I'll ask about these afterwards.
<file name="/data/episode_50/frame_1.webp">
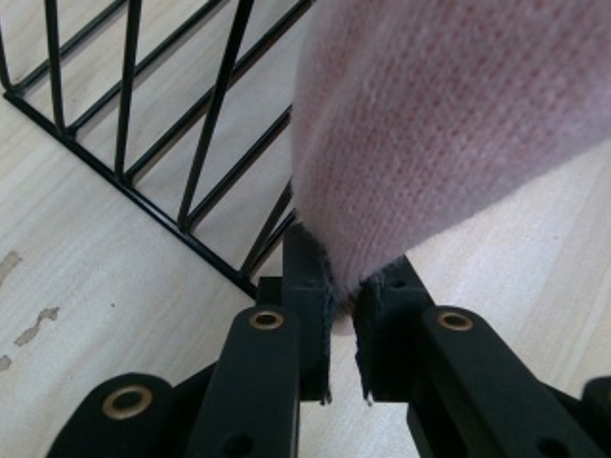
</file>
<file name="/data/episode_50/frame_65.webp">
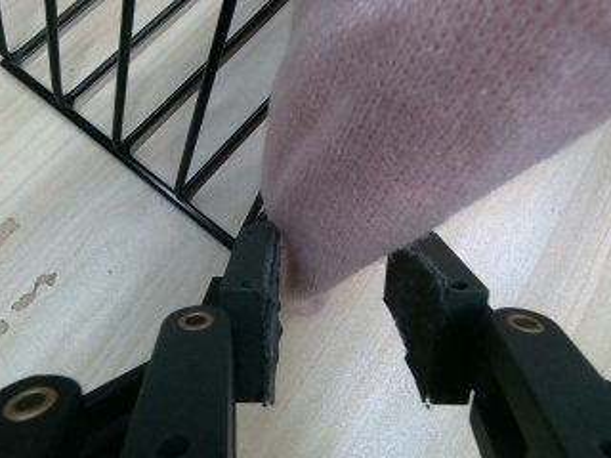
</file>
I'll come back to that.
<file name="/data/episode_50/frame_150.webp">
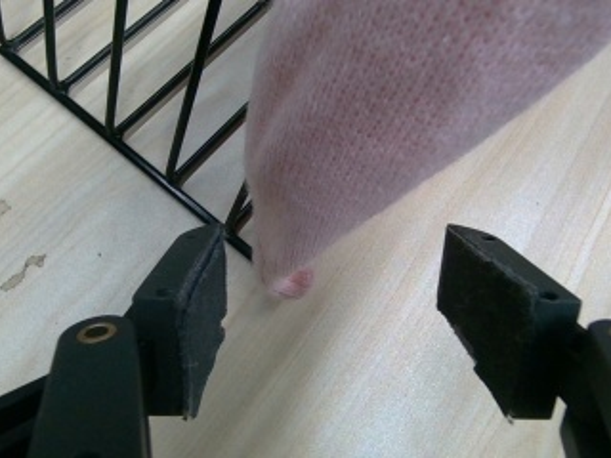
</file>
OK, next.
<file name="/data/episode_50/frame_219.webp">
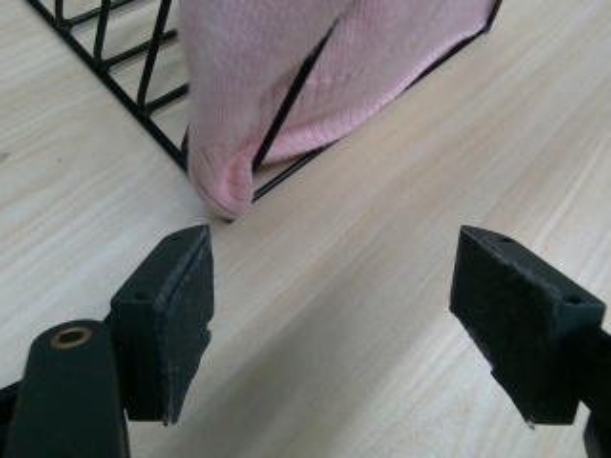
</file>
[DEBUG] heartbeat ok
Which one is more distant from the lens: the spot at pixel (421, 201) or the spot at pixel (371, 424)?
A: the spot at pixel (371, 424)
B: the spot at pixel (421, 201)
B
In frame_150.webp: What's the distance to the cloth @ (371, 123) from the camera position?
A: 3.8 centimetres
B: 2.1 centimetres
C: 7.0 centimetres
C
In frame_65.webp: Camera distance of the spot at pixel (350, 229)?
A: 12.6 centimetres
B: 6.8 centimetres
B
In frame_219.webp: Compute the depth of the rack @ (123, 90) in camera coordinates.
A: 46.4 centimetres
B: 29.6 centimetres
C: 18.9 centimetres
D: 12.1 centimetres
C
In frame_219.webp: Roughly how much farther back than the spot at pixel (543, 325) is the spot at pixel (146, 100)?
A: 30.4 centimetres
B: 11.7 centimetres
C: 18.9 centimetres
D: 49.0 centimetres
B
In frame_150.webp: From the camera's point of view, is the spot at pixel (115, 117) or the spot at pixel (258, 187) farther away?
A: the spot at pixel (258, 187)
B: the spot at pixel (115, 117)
B
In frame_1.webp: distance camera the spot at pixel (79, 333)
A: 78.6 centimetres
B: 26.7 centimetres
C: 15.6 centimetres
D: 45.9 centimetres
C
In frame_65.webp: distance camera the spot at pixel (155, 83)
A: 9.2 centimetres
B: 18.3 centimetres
B
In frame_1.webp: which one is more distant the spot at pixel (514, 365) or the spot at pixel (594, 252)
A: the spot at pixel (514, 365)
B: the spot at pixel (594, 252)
B
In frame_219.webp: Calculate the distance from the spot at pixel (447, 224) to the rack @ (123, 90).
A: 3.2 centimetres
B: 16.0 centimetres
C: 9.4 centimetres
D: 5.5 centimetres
B
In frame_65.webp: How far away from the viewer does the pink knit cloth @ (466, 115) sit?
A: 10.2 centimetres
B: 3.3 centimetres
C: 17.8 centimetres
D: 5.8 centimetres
D
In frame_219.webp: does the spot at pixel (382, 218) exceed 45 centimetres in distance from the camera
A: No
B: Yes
A
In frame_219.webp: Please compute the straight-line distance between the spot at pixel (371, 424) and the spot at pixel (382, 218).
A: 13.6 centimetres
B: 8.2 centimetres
B
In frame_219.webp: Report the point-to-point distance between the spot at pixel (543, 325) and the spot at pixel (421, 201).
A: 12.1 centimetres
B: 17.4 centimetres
A
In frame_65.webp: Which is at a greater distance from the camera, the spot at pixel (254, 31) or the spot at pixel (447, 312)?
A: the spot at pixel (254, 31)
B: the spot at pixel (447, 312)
A
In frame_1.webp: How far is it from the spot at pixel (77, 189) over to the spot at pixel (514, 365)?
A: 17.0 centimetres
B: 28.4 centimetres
A
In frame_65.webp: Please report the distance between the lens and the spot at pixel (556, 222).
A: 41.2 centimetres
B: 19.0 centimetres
B
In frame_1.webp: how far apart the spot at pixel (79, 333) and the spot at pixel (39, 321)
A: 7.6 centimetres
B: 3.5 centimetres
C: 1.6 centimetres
C
